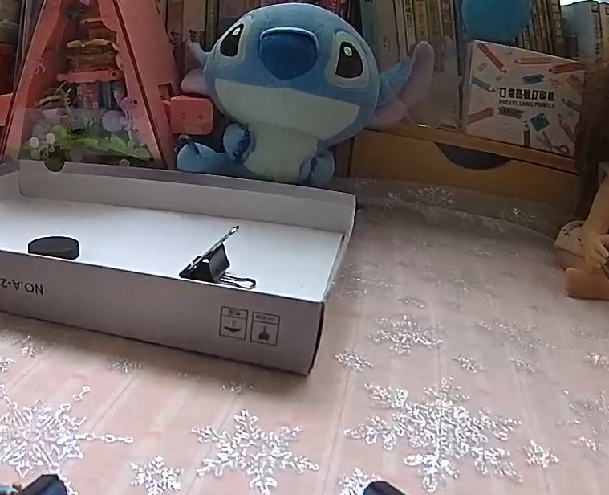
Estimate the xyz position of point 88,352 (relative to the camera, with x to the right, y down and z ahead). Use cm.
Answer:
(-9.6, 4.5, 25.1)

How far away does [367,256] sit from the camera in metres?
0.426

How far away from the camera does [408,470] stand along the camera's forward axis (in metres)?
0.207

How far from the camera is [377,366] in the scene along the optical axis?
0.910 feet

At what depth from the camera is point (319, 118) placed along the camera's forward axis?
47.6 cm

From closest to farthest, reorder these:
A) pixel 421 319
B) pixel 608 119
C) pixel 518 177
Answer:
pixel 421 319, pixel 608 119, pixel 518 177

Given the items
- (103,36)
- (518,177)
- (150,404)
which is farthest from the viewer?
(518,177)

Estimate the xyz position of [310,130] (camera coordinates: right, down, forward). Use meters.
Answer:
(0.006, -0.095, 0.482)

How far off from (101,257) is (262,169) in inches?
6.44

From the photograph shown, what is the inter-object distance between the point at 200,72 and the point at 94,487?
439 millimetres

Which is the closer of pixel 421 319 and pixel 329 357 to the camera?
pixel 329 357

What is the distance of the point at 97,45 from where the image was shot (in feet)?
1.607

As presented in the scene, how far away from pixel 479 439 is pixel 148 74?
0.406m

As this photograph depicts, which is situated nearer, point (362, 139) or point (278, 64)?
point (278, 64)

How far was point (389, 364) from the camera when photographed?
28.1cm

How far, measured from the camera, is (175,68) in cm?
56.2

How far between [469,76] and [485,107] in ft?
0.108

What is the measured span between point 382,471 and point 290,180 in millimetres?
308

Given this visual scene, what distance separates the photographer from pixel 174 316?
25.9cm

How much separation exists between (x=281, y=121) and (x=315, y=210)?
0.258 ft

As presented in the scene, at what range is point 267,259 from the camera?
39.2 centimetres

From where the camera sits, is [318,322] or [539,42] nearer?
[318,322]

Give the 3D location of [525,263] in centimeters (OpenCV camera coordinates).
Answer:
(18.3, 0.8, 47.4)
